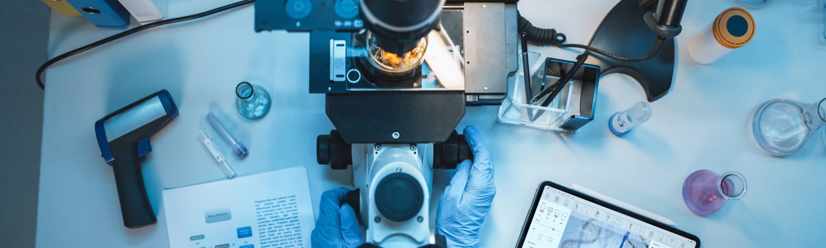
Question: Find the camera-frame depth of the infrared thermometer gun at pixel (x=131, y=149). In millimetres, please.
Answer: The camera is 746 millimetres from the infrared thermometer gun at pixel (x=131, y=149).

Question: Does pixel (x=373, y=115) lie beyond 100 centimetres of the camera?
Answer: no

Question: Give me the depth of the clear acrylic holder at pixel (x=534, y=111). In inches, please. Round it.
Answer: 30 inches from the camera.

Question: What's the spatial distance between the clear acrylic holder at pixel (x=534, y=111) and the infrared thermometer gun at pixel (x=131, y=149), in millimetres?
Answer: 541 millimetres

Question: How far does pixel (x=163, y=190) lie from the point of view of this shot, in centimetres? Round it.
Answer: 77 centimetres.

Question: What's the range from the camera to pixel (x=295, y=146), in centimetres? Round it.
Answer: 77 centimetres from the camera.

